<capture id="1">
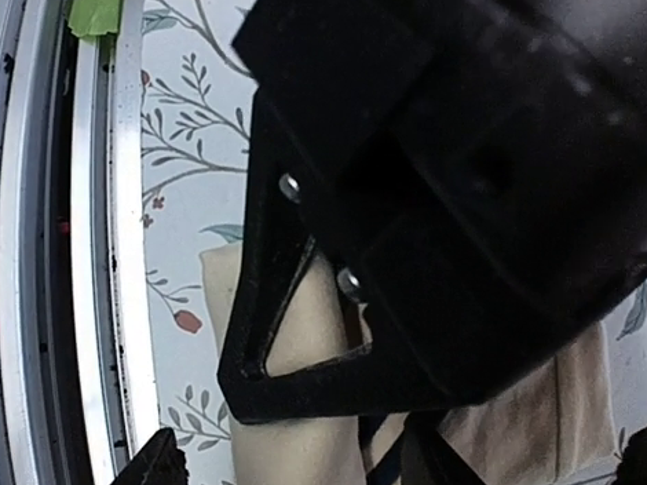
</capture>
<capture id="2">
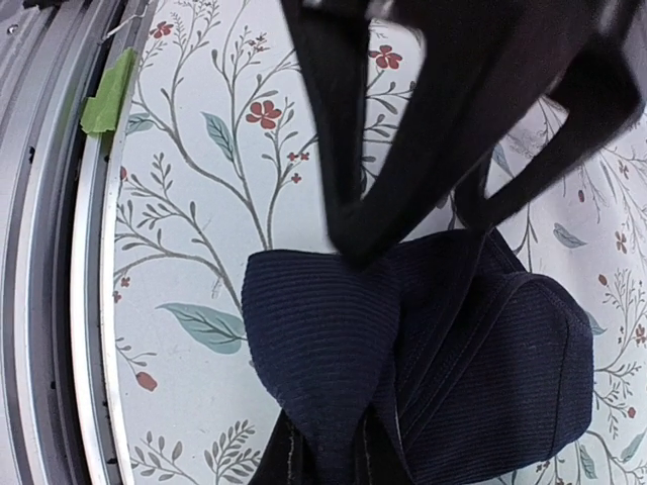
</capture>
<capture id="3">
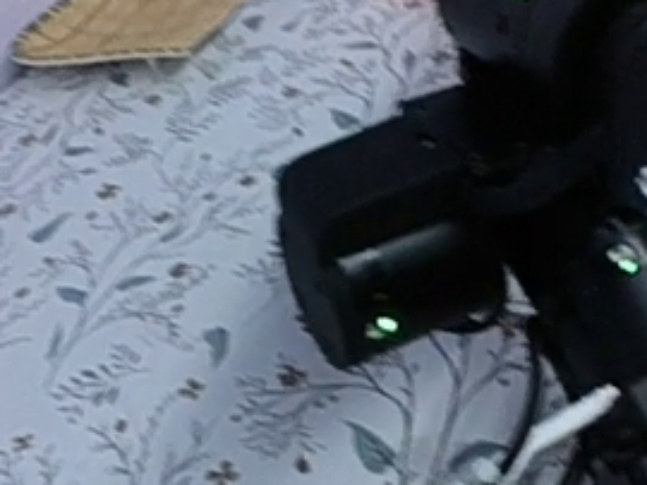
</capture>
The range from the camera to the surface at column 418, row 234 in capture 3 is 0.246 metres.
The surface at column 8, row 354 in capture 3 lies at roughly 0.433 metres from the camera.
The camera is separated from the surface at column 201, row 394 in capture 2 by 0.109 metres.
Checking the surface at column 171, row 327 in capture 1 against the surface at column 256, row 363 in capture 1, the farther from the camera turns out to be the surface at column 171, row 327 in capture 1.
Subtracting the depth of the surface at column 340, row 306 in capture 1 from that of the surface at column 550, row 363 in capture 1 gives 0.027 metres.
